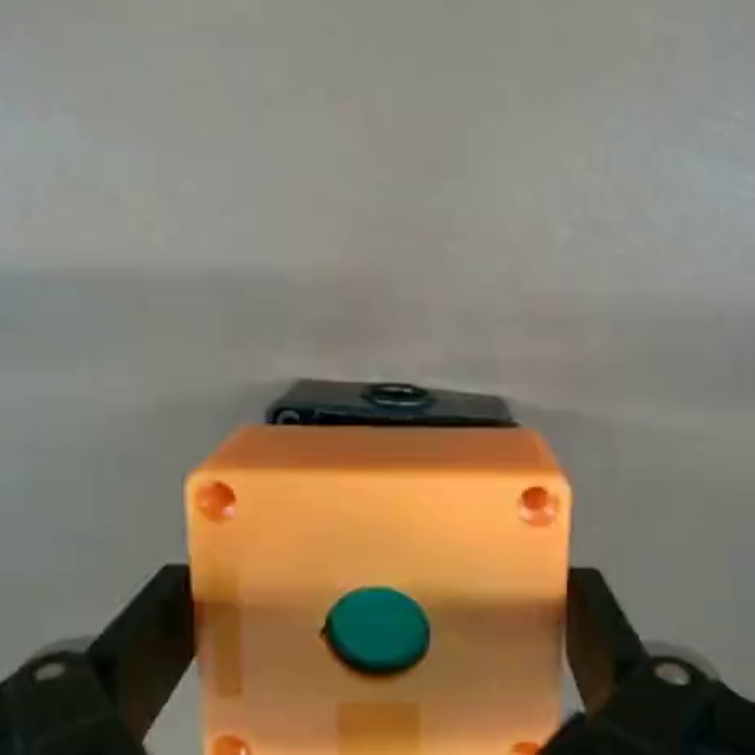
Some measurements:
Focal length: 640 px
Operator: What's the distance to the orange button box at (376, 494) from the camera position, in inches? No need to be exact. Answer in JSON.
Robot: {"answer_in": 5}
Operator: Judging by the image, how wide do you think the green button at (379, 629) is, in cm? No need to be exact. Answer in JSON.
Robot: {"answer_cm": 2}
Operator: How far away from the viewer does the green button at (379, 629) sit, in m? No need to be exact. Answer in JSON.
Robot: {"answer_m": 0.13}
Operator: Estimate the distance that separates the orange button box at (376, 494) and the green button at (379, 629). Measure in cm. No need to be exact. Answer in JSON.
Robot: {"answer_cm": 3}
